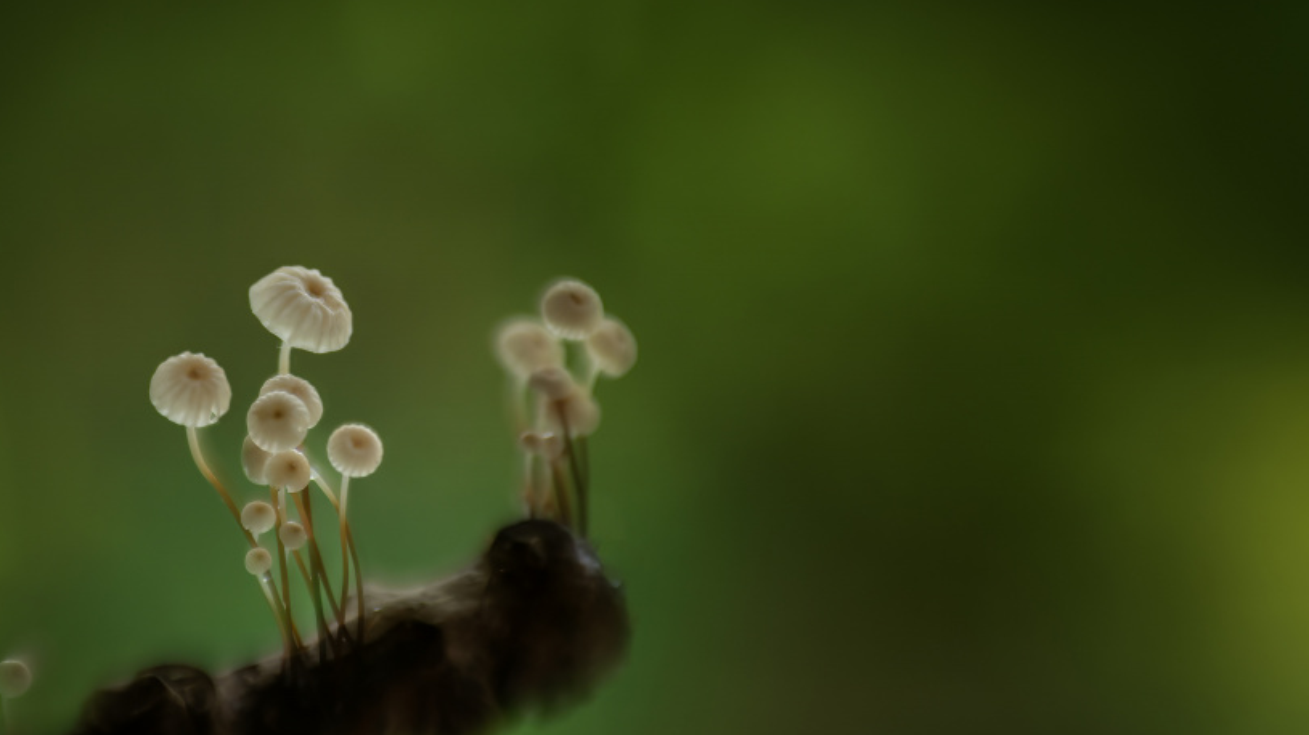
Q: How far do you reckon the tiny mushroom at pixel 302,310 is from the mushroom stem at pixel 285,573 (inches)? No need to be exact.
A: 1
